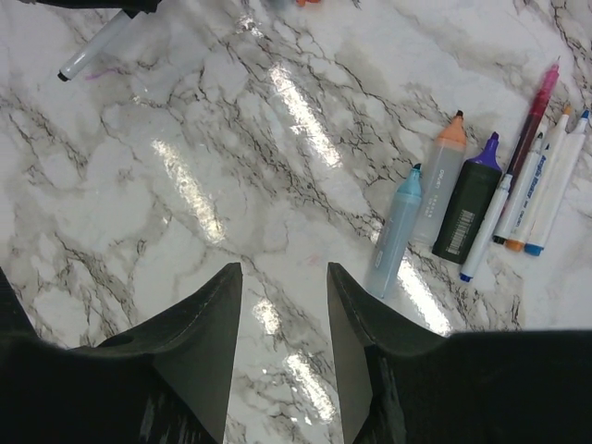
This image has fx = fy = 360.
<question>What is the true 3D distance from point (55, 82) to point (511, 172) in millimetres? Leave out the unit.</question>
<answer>380</answer>
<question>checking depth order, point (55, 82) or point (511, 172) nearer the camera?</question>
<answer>point (511, 172)</answer>
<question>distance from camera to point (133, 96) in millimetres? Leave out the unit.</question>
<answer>304</answer>
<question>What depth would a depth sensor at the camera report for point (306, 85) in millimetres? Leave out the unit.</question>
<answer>289</answer>
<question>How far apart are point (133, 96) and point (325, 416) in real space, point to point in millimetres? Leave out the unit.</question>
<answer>307</answer>
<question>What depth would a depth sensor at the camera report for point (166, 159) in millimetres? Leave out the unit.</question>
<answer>301</answer>
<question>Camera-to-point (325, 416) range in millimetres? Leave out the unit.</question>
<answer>288</answer>
